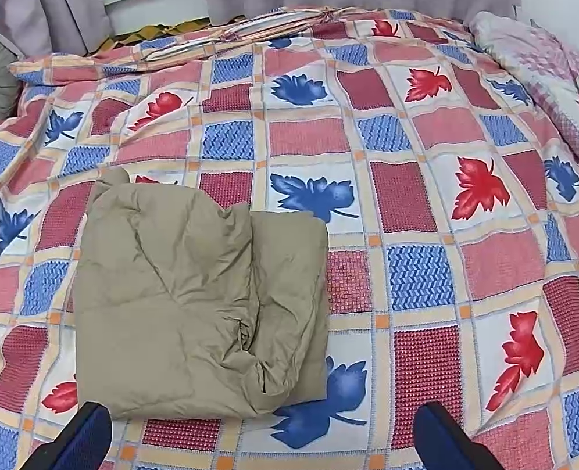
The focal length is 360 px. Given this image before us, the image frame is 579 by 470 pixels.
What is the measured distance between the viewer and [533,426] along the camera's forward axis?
0.333m

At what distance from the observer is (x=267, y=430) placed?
1.210 feet

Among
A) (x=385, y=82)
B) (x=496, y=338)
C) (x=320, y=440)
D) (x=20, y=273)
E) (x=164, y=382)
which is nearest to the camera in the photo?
(x=164, y=382)

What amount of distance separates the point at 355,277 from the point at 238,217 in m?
0.188

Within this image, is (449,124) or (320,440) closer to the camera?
(320,440)

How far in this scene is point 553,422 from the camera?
33.0 centimetres

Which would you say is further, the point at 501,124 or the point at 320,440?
the point at 501,124

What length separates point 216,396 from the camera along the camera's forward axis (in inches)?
11.44

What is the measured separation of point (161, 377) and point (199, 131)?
0.503m

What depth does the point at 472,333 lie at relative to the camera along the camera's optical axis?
426mm

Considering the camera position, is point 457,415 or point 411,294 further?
point 411,294

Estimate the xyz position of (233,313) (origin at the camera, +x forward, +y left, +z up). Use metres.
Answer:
(0.357, 0.057, -0.080)

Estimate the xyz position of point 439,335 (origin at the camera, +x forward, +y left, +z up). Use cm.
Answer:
(43.0, -20.0, -12.4)

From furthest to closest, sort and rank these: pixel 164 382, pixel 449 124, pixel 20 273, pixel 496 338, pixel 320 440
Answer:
pixel 449 124, pixel 20 273, pixel 496 338, pixel 320 440, pixel 164 382

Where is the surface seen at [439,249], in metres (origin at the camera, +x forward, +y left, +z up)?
(0.508, -0.226, -0.014)

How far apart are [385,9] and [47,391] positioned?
1.301 m

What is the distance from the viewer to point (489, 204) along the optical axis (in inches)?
21.20

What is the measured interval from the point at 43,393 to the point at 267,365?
0.346 m

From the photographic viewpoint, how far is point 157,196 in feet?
1.363

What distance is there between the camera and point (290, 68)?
0.760 meters

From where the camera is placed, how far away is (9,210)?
0.580m

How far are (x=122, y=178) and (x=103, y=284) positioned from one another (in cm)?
18.8

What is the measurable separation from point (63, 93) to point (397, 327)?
955 millimetres
